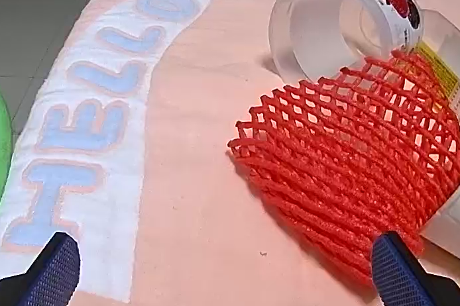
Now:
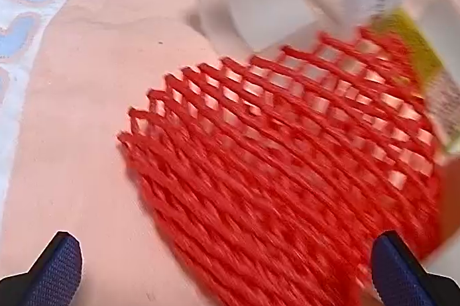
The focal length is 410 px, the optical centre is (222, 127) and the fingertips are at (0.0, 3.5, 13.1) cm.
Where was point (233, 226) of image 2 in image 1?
[325, 188]
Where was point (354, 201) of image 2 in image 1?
[405, 170]
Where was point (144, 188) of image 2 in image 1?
[253, 176]
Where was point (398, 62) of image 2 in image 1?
[426, 75]
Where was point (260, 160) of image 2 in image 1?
[338, 144]
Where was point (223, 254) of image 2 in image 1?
[320, 208]
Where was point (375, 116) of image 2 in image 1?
[412, 112]
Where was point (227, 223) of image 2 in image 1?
[321, 186]
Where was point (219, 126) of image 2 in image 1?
[305, 124]
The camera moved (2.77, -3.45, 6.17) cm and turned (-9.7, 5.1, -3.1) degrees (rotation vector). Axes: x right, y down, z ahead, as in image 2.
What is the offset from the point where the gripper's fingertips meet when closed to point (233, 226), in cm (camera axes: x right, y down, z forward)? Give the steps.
Match in image 1: (325, 188)
Lens distortion: small
Without the rotation = (325, 188) rotated by (9.7, -5.1, 3.1) degrees = (284, 122)
Parallax in y = 122 - 226 = -104 px
Pixels from centre = 122 - 127 = -5 px
Depth = (focal length * move down - pixels from centre * move ahead) / parallax = (410 * (-3.45) - (-5) * 6.17) / (-104) = (-1414.5 - (-30.85)) / (-104) = -1383.65 / (-104) = 13.3 cm
Right of the camera = (x - centre x) * depth / focal length = (233 - 222) * 13.3 / 410 = 0.4 cm
Down from the camera = (y - centre y) * depth / focal length = (226 - 127) * 13.3 / 410 = 3.2 cm
From the fingertips = (right, down, depth) - fingertips = (0.4, 3.2, 13.3) - (0.0, 3.5, 13.1) = (0.4, -0.3, 0.2) cm
Between the fingers? yes
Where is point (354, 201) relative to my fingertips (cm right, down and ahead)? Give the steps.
Match in image 1: (405, 170)
Lens distortion: large, but it mostly cancels out here
Without the rotation = (405, 170) rotated by (9.7, -5.1, 3.1) degrees = (361, 109)
Parallax in y = 109 - 201 = -92 px
Pixels from centre = 109 - 127 = -18 px
Depth = (focal length * move down - pixels from centre * move ahead) / parallax = (410 * (-3.45) - (-18) * 6.17) / (-92) = (-1414.5 - (-111.06)) / (-92) = -1303.44 / (-92) = 14.2 cm
Right of the camera ~ 4.8 cm
Down from the camera ~ 2.7 cm
From the fingertips = (right, down, depth) - fingertips = (4.8, 2.7, 14.2) - (0.0, 3.5, 13.1) = (4.8, -0.8, 1.1) cm
Between the fingers? maybe
